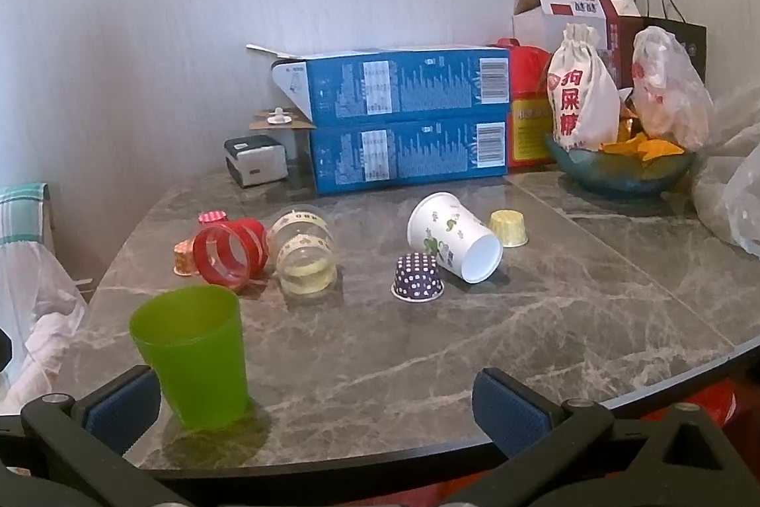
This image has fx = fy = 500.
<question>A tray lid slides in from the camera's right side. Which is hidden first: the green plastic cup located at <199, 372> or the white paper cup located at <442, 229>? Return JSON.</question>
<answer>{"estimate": "the white paper cup"}</answer>
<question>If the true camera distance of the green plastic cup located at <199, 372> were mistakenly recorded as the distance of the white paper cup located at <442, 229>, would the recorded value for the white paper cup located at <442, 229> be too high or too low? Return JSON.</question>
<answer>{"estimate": "too low"}</answer>
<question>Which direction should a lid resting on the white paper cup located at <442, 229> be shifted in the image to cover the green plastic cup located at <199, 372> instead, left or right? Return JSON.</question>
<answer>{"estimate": "left"}</answer>
